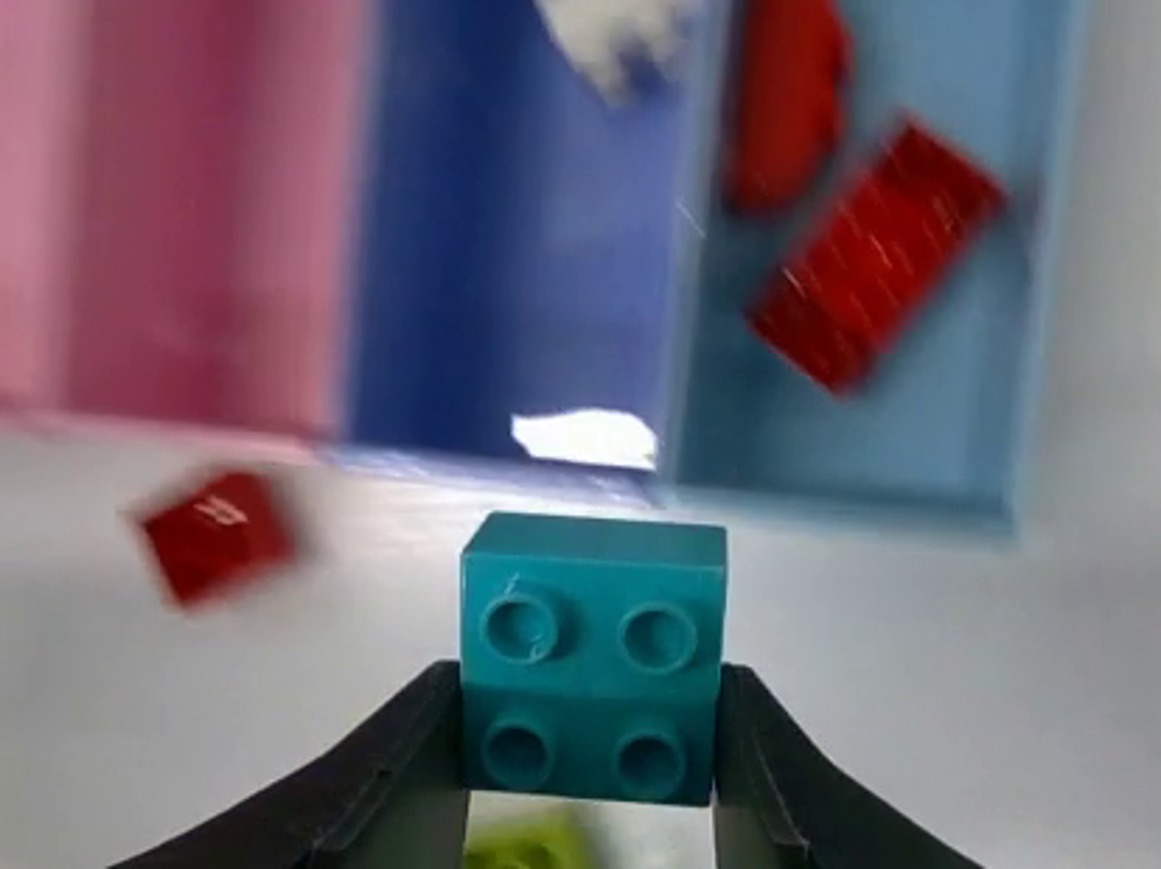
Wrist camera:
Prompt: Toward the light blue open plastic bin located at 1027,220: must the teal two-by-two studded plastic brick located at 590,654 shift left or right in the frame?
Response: Right

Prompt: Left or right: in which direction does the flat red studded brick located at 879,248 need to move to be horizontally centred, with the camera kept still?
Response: Left

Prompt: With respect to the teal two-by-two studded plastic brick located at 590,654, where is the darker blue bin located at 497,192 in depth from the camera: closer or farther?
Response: Farther

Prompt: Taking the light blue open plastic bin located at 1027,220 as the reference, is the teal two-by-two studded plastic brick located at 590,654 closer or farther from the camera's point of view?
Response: Closer

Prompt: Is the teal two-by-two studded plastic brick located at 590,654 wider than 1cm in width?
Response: Yes

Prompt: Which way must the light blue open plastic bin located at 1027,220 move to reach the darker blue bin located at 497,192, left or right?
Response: Left

